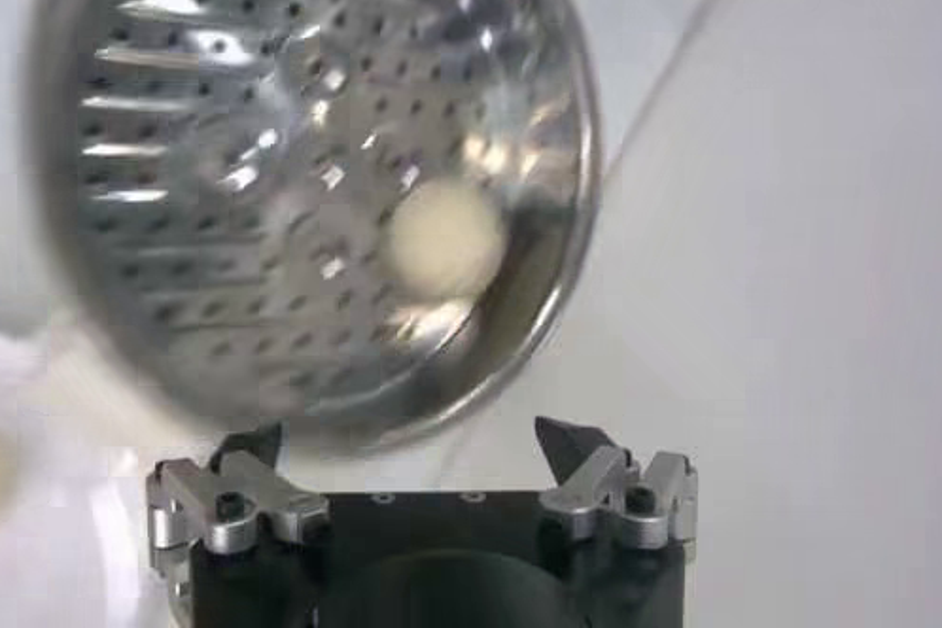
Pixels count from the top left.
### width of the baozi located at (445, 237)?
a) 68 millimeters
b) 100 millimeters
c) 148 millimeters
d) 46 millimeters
a) 68 millimeters

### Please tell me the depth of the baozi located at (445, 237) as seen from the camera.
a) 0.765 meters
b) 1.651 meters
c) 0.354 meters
c) 0.354 meters

